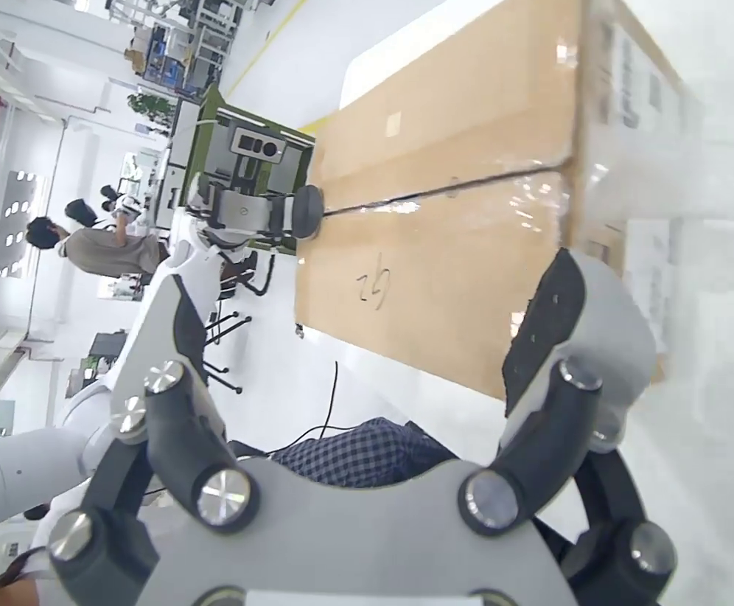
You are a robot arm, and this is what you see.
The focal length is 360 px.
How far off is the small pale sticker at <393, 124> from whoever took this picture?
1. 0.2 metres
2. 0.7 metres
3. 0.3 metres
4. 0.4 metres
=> 3
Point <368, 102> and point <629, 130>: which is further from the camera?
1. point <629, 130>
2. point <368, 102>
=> 2
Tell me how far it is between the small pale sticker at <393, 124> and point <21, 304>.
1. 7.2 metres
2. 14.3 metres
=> 1
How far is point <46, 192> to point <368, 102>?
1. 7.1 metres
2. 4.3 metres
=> 1
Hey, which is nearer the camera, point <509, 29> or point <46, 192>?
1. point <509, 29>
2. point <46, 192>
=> 1
